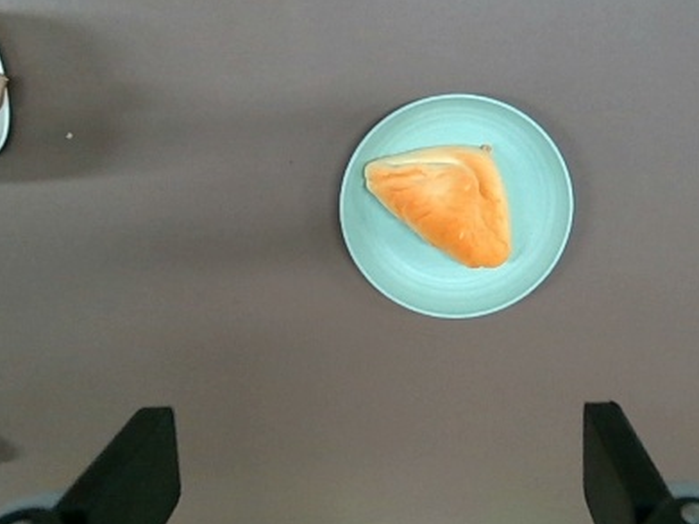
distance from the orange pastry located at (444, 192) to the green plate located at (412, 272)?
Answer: 9.2 centimeters or so.
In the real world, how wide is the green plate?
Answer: Somewhere near 20.1 centimeters.
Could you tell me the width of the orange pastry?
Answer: Close to 10.4 centimeters.
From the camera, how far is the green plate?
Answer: It's about 61.6 centimeters away.
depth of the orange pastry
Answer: Depth: 56.8 centimeters.
